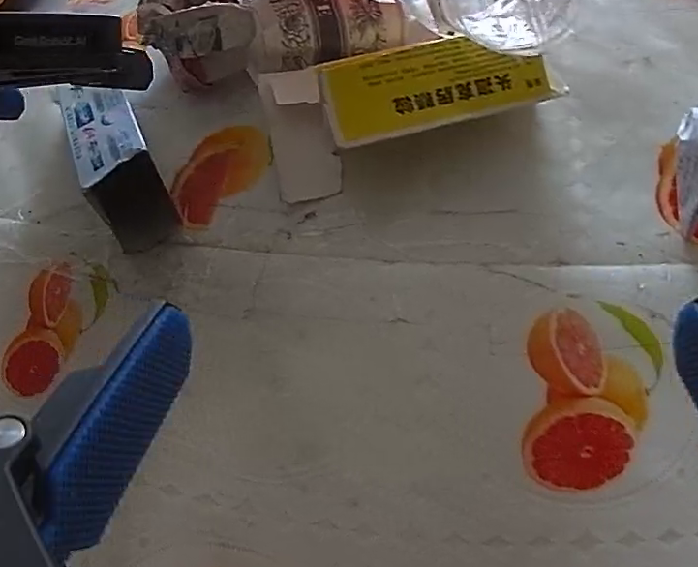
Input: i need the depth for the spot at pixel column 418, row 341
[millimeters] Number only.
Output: 238
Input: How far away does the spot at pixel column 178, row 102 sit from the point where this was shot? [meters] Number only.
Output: 0.340
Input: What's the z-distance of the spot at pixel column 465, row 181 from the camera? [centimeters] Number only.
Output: 27.3
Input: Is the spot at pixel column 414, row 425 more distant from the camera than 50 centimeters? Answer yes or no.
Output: No
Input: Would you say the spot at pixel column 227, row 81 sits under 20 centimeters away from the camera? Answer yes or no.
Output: No
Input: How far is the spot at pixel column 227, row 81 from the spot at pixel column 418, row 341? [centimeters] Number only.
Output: 20.4
